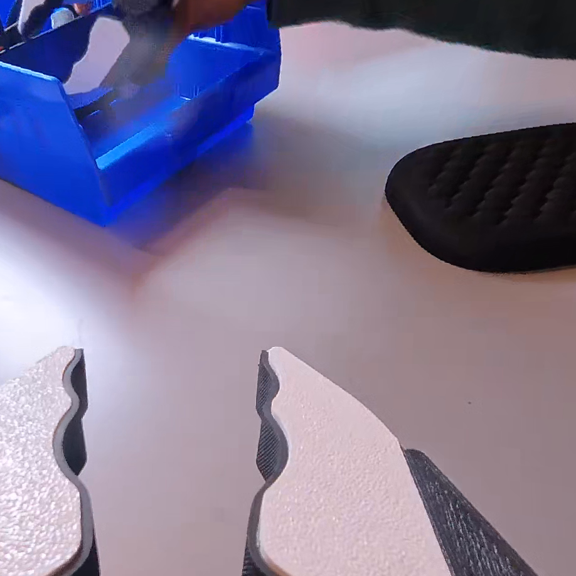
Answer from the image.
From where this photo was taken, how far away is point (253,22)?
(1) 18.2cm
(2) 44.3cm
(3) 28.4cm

(2)

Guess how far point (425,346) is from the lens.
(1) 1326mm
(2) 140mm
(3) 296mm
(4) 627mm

(3)

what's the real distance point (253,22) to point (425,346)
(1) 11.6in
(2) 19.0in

(1)

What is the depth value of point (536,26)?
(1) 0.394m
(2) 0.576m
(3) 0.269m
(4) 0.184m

(1)

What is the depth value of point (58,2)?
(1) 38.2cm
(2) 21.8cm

(1)

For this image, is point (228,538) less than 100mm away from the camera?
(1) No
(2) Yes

(1)

